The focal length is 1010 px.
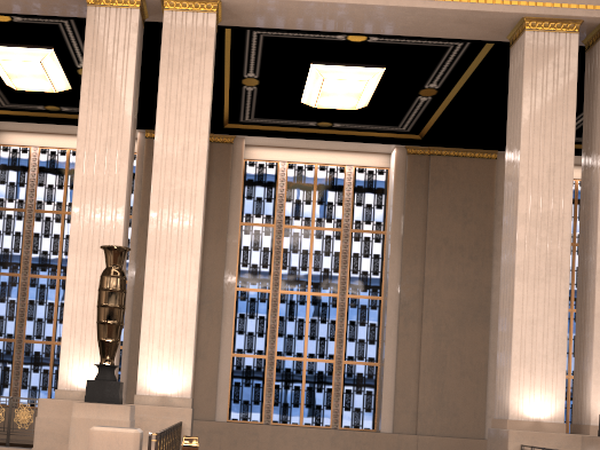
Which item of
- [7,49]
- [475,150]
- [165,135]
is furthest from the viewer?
[475,150]

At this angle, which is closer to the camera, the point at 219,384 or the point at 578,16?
the point at 578,16

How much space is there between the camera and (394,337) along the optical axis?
19888mm

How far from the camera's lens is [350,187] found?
68.6ft

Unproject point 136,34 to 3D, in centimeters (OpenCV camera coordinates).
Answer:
(-217, -251, 1350)

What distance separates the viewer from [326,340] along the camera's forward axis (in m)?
20.4

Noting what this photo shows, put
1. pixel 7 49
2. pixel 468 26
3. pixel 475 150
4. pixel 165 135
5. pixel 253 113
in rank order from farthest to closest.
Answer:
pixel 475 150, pixel 253 113, pixel 7 49, pixel 468 26, pixel 165 135

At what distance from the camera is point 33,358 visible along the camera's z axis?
19816mm

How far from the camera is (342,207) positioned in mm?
20839

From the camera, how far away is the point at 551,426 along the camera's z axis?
512 inches

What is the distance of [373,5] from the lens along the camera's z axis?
13.7m

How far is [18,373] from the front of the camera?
19.7m

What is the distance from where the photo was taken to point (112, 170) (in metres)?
13.2

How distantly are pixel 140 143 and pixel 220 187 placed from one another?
6.02 ft

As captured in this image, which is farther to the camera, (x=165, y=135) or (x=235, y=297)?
(x=235, y=297)

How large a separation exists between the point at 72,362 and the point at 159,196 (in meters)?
2.44

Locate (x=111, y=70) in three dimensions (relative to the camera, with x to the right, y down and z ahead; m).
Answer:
(-2.49, -2.04, 13.40)

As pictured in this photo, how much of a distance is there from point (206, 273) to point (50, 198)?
143 inches

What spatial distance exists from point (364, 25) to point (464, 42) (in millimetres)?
1778

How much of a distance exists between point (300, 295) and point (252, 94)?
4.50 metres

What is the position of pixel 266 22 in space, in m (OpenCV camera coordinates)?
(-0.49, -2.79, 14.35)

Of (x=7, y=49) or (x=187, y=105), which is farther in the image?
(x=7, y=49)

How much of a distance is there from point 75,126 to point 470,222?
8040 millimetres
